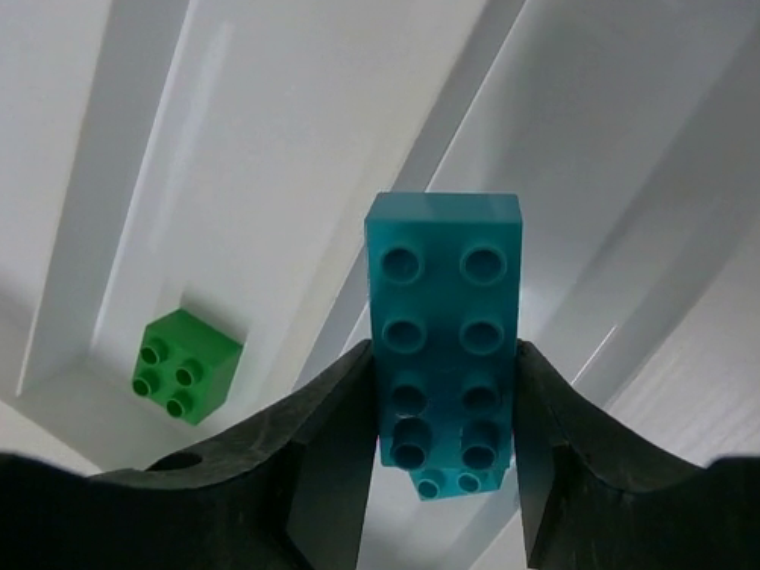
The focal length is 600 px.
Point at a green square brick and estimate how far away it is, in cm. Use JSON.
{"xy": [187, 363], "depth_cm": 22.2}
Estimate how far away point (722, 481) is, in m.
0.034
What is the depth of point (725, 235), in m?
0.181
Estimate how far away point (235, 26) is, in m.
0.198
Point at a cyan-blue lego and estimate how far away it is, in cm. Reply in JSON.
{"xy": [443, 249], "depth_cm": 11.6}
